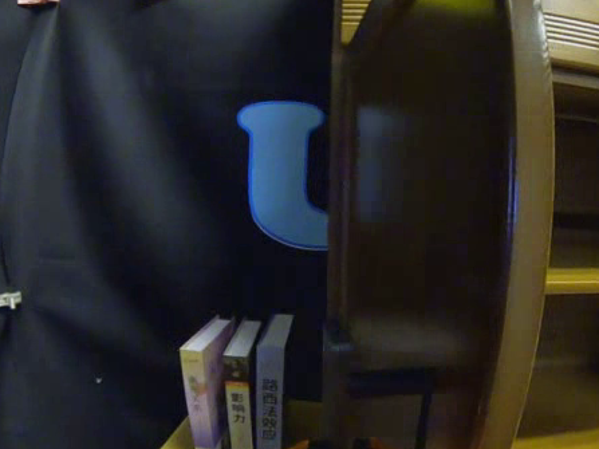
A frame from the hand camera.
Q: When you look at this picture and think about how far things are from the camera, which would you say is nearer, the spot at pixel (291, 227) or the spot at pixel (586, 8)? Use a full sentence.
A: Weighing the spot at pixel (291, 227) against the spot at pixel (586, 8) for camera distance, the nearer is the spot at pixel (586, 8).
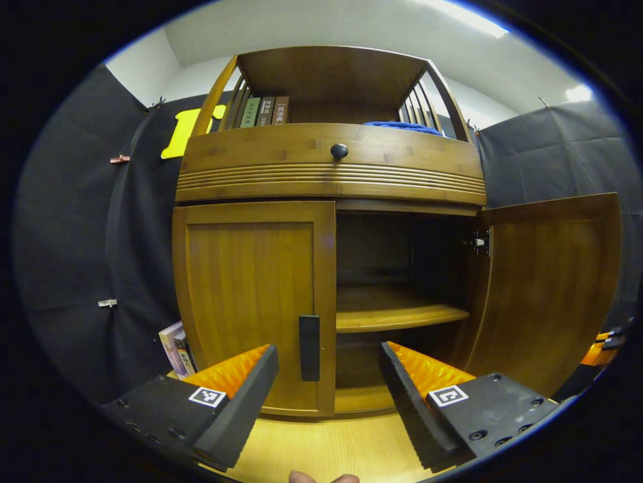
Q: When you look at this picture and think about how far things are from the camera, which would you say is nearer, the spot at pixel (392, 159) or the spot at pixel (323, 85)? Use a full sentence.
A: Weighing the spot at pixel (392, 159) against the spot at pixel (323, 85) for camera distance, the nearer is the spot at pixel (392, 159).
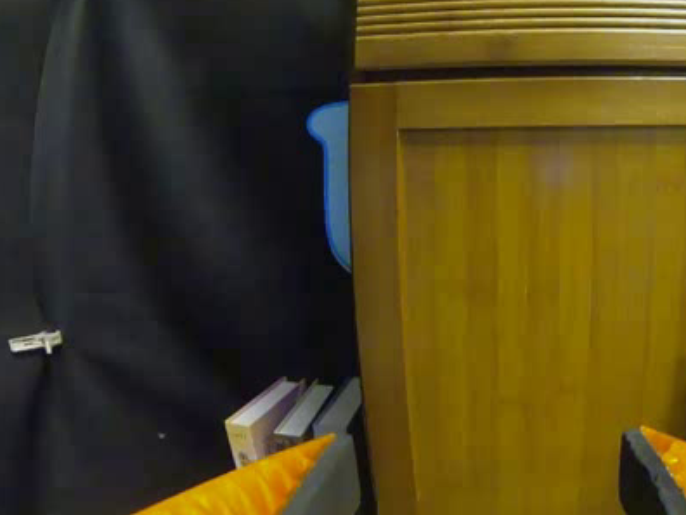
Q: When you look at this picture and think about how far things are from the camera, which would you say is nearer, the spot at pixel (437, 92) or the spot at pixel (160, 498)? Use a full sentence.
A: Weighing the spot at pixel (437, 92) against the spot at pixel (160, 498) for camera distance, the nearer is the spot at pixel (437, 92).
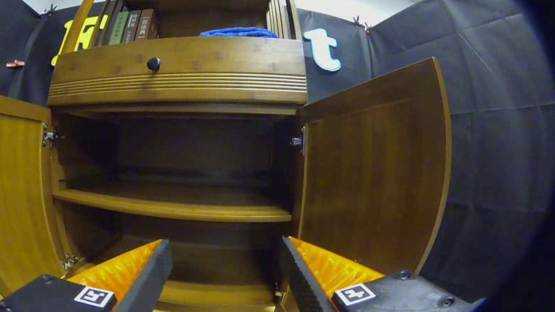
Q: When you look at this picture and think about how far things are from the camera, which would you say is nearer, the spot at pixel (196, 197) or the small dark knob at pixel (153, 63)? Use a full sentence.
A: Weighing the spot at pixel (196, 197) against the small dark knob at pixel (153, 63) for camera distance, the nearer is the small dark knob at pixel (153, 63).
